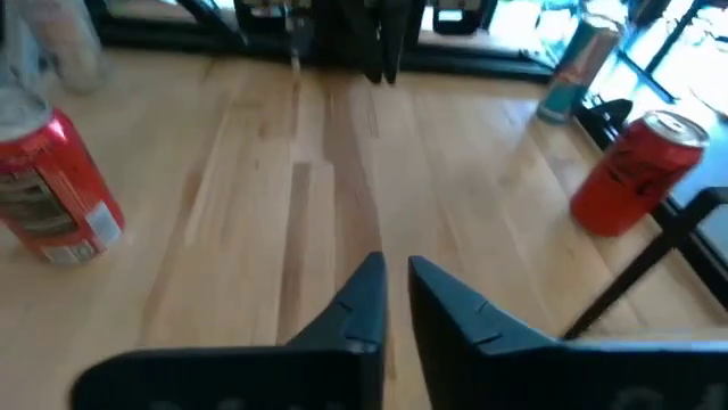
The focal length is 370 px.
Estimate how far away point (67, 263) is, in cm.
28.6
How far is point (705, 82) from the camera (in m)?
2.842
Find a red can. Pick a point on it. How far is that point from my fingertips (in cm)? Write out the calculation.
Where the fingertips would meet: at (406, 269), depth ~ 10.9 cm
Red can: at (653, 154), depth ~ 31.1 cm
Forward = object depth - fingertip depth = 31.1 - 10.9 = 20.2 cm
Right of the fingertips ~ 23.0 cm
Down from the fingertips ~ -6.2 cm
Straight-line distance = sqrt(forward**2 + right**2 + down**2) = sqrt(20.2**2 + 23.0**2 + (-6.2)**2) = 31.2 cm
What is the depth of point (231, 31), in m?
0.523
